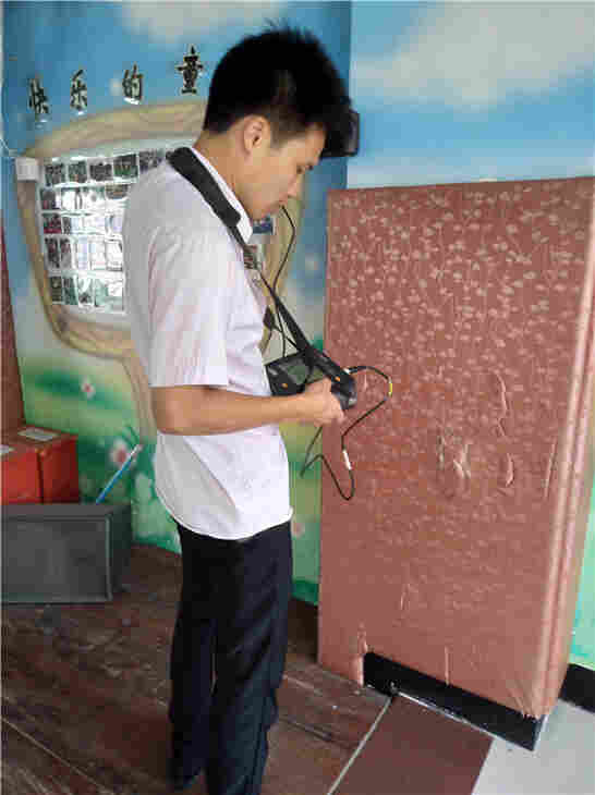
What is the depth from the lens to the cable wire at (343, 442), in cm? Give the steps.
Opposite edges: (383, 370), (337, 492)
Actual size parallel to the image plane: about 25.7 cm
Size in the image = sqrt((383 - 337)^2 + (492 - 370)^2) = 130 px
Focal length: about 530 px
Depth = focal length * actual size / size in the image = 530 * 25.7 / 130 = 104.8 cm
